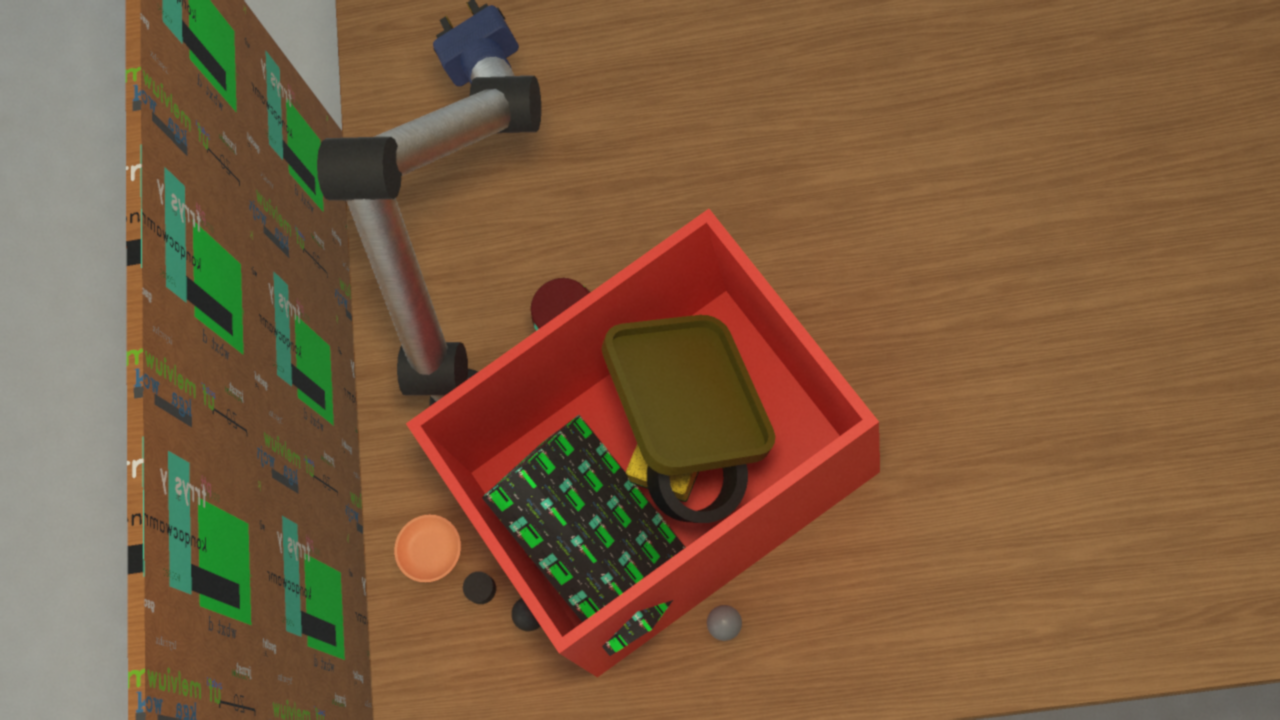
How far into the scene is the box at (585,525), counting from the camera?
A: 0.20 m
B: 0.40 m
C: 1.66 m
D: 0.82 m
Answer: C
What is the true 3D distance from the bowl at (427,548) to pixel (360,555)?
A: 0.74 m
B: 1.17 m
Answer: A
Please identify which of the tray at (687,394) and pixel (441,286) is nearest the camera.
A: the tray at (687,394)
B: pixel (441,286)
Answer: A
depth from camera for the bowl at (427,548)
A: 0.75 m
B: 1.87 m
C: 1.18 m
Answer: B
If I'm looking through this camera, how far away is pixel (972,502)?
A: 0.89 m
B: 1.79 m
C: 3.58 m
Answer: B
Find the distance between the cap at (479,587) and the camera.
A: 0.42 m
B: 0.87 m
C: 1.83 m
Answer: C
